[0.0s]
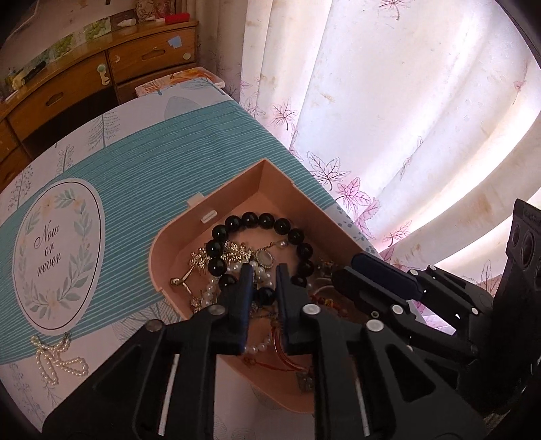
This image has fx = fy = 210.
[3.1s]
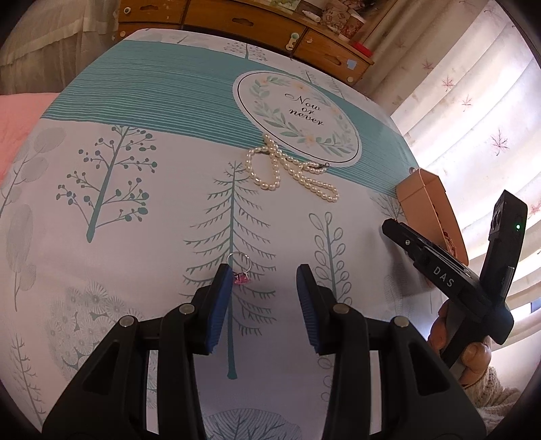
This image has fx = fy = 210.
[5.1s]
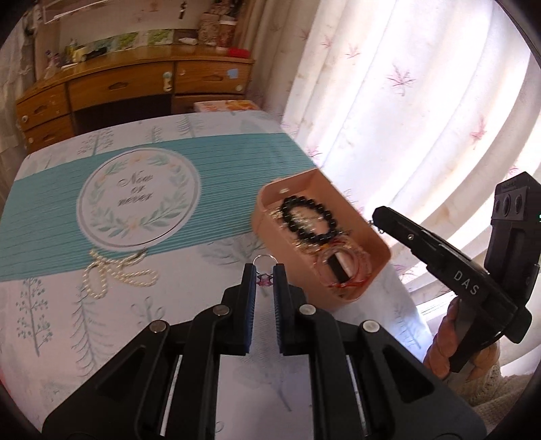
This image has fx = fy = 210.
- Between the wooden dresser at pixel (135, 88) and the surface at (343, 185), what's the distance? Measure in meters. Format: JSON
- {"value_m": 0.881}
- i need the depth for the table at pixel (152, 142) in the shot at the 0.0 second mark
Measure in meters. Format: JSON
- {"value_m": 0.237}
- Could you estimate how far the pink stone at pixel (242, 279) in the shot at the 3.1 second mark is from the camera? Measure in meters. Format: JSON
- {"value_m": 0.131}
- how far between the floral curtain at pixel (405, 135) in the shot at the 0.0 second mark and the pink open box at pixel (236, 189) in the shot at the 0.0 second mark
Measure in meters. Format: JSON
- {"value_m": 0.265}
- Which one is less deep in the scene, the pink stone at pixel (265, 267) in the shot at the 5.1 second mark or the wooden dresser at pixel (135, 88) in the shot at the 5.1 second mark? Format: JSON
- {"value": "pink stone"}
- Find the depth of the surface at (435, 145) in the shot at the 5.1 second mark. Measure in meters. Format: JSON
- {"value_m": 0.269}
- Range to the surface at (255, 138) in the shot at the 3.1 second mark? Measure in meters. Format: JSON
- {"value_m": 0.196}
